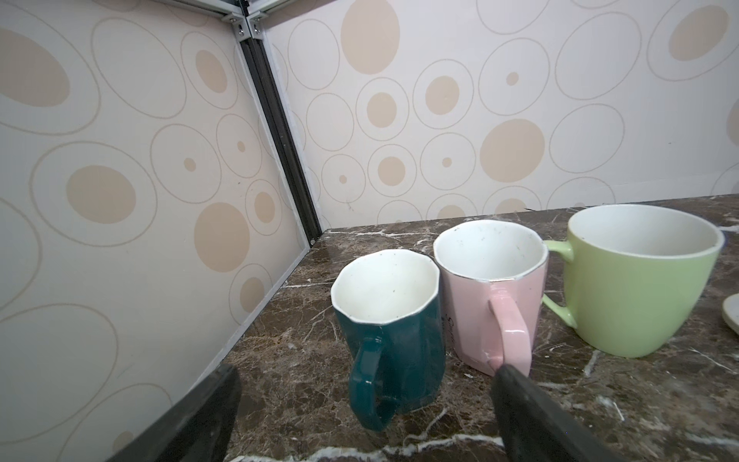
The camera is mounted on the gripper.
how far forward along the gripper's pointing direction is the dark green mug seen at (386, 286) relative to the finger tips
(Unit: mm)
131 mm
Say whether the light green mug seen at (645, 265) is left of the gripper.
no
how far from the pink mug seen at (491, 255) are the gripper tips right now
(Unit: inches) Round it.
7 in
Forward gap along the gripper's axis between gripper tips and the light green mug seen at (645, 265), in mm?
82 mm
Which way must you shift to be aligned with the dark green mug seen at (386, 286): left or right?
right
